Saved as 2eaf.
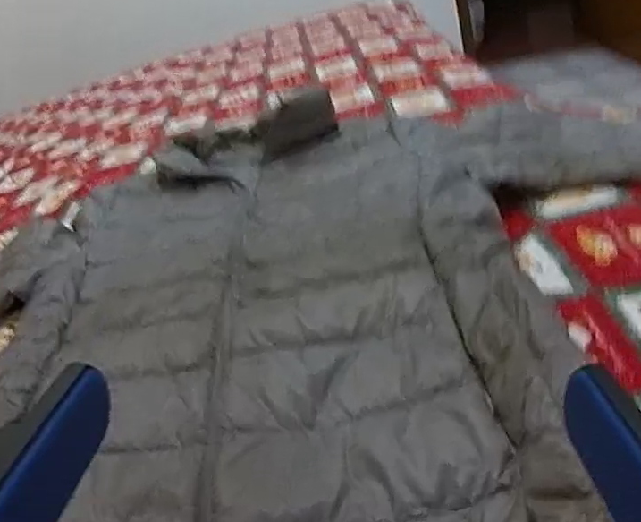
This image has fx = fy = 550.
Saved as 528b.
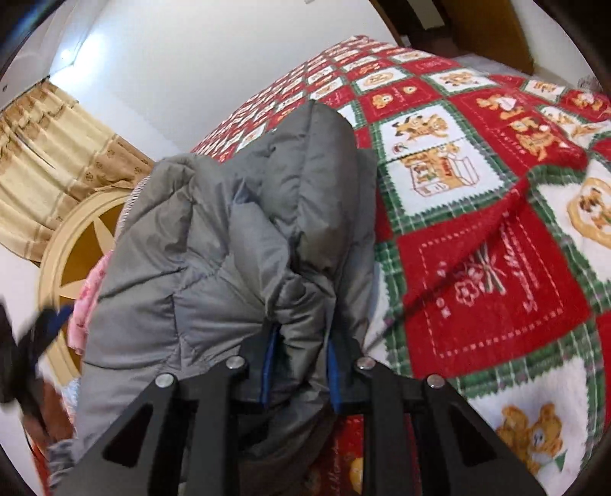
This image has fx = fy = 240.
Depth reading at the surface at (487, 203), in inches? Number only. 4.1
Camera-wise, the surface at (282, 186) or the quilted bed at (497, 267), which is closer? quilted bed at (497, 267)
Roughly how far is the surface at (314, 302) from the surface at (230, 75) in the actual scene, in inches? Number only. 93.5
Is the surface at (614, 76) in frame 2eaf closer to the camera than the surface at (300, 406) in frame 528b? No
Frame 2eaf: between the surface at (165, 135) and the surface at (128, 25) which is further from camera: surface at (128, 25)
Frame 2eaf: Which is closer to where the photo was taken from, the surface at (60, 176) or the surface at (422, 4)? surface at (60, 176)
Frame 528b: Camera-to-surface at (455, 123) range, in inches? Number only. 5.7
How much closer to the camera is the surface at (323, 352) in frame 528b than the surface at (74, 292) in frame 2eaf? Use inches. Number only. 15.1
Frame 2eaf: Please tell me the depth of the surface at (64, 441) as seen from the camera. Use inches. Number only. 4.1
